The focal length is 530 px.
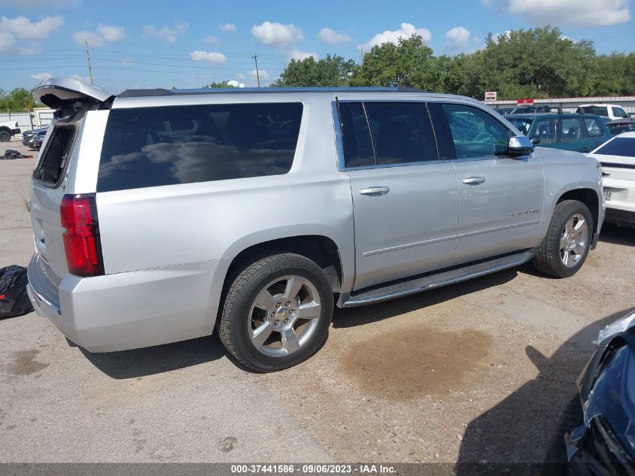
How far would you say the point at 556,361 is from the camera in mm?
3896

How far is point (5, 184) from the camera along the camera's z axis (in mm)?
14541

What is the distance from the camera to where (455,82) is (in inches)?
1985

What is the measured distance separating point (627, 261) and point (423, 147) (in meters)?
3.64

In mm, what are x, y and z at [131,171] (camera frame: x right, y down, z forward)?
(-1135, -408, 3200)

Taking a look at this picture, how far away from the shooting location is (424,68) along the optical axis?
157 ft

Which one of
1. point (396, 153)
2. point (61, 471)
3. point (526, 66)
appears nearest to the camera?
point (61, 471)

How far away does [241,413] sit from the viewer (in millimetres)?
3357

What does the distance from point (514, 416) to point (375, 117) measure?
244 cm

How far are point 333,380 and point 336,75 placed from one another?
66.9 metres

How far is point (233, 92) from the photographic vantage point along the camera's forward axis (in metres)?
3.71

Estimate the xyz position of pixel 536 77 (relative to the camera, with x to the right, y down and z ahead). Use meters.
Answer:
(21.43, -15.71, 51.52)

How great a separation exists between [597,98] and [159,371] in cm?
4352

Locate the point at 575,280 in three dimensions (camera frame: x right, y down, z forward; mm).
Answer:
(2800, 458, 5709)

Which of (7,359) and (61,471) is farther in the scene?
(7,359)

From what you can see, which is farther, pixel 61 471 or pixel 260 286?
pixel 260 286

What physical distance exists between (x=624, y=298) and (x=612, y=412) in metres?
3.88

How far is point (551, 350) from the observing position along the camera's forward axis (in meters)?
4.06

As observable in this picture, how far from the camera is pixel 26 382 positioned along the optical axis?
3.80 metres

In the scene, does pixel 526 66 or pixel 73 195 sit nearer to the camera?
pixel 73 195

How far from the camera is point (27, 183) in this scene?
47.8 feet

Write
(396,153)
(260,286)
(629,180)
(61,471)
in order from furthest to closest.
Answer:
(629,180)
(396,153)
(260,286)
(61,471)

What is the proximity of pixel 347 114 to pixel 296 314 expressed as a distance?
1.60m
